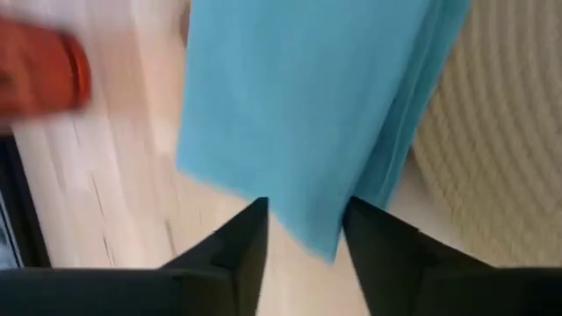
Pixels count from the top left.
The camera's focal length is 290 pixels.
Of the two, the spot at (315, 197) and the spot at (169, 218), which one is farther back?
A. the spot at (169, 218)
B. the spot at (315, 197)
A
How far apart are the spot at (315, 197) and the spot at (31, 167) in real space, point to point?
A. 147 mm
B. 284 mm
B
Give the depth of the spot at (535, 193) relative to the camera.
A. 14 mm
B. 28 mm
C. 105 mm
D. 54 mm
C
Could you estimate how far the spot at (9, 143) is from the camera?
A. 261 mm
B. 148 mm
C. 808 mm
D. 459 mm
A
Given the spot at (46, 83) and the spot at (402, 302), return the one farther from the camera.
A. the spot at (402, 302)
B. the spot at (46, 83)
B
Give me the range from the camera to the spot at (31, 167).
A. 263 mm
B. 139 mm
A
